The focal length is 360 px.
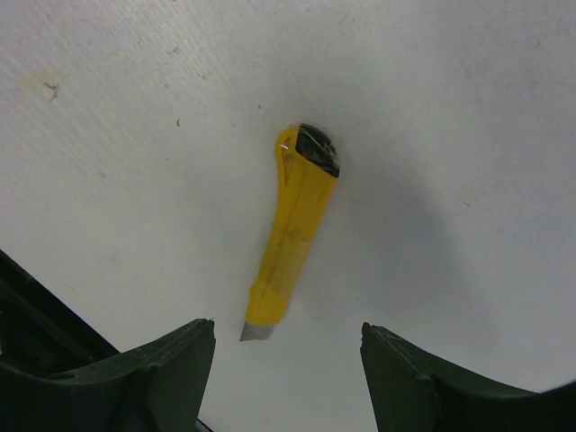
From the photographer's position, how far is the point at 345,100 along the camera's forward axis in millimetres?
155

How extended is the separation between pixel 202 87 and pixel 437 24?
0.328 ft

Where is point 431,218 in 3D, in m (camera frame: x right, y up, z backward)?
(0.076, -0.002, -0.184)

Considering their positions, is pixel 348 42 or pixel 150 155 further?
pixel 150 155

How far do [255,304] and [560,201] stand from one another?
0.172 metres

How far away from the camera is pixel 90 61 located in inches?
6.00

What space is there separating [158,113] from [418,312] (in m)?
0.186

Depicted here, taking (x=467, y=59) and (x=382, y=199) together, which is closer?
(x=467, y=59)

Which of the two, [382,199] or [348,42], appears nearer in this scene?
[348,42]

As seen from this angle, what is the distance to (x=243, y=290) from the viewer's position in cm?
21.7

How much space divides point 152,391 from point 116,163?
13.3 centimetres

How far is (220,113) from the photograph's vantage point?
0.162 meters

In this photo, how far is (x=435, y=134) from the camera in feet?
0.527

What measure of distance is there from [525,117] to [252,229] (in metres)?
0.139

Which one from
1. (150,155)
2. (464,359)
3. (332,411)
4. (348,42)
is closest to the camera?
(348,42)

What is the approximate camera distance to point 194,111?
0.162 meters

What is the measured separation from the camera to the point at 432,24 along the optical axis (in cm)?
13.8

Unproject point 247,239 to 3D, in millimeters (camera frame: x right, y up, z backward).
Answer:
(-21, -14, -197)

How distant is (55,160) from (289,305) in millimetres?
153

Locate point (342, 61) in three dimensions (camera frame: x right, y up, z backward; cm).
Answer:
(2.3, 6.4, -14.7)

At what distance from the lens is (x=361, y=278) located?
20.7 centimetres

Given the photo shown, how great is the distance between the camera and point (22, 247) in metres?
0.209

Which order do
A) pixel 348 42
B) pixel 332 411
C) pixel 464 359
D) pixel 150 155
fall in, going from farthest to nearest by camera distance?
pixel 332 411, pixel 464 359, pixel 150 155, pixel 348 42
